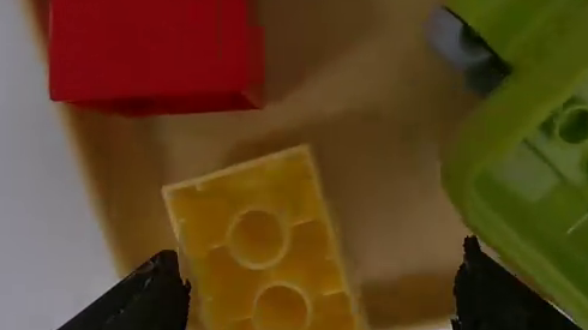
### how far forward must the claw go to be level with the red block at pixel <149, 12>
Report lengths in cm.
0.5 cm in the pointing direction.

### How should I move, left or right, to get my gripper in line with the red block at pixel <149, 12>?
Left, no doubt.

